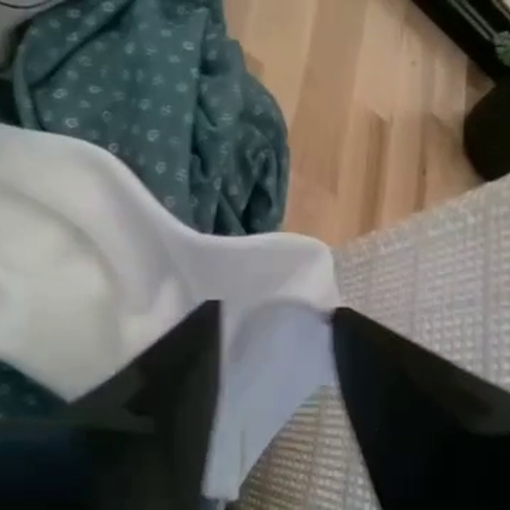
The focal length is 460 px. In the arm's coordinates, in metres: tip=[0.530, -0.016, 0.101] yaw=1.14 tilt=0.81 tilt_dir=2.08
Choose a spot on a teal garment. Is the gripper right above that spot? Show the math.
Teal garment: at (135, 84)
Spot straight below the gripper: (256, 335)
Offset right in the image ~ -0.027 m
Offset up in the image ~ 0.078 m
Image right, in the arm's axes = (cos(yaw), sin(yaw)) = (cos(1.14), sin(1.14)) = (0.418, 0.909)
Image up, in the arm's axes = (-sin(yaw), cos(yaw)) = (-0.909, 0.418)
Move = offset right * image right + offset up * image up = -0.027 * (0.418, 0.909) + 0.078 * (-0.909, 0.418) = (-0.082, 0.008) m
New position = tip + move = (0.530, -0.016) + (-0.082, 0.008) = (0.448, -0.008) m
Length of the move = sqrt((-0.082)**2 + 0.008**2) = 0.082 m
Lined up (within 0.02 m)? 0.082 >= 0.02, so no
